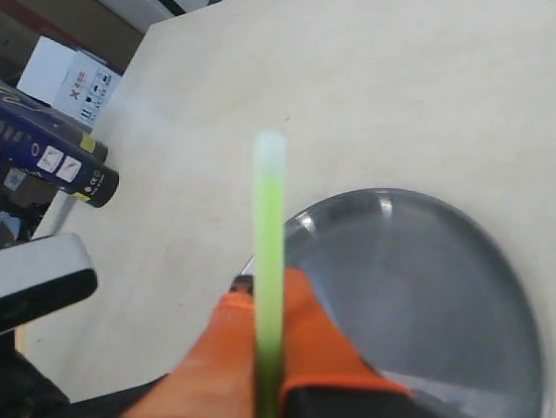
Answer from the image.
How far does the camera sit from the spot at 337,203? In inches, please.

Approx. 16.0 inches.

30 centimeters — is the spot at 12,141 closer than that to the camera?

No.

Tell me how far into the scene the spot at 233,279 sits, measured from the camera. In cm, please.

Approx. 46.3 centimeters.

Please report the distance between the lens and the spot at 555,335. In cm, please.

Approx. 27.6 centimeters.

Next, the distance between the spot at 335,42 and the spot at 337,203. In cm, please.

Approx. 21.2 centimeters.

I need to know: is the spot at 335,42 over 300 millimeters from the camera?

Yes.

